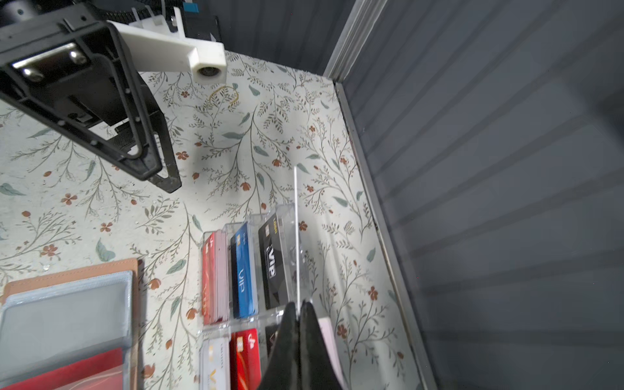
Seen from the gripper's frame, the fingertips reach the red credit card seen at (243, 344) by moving 5.3 centimetres left, 13.4 centimetres down and 6.6 centimetres forward.
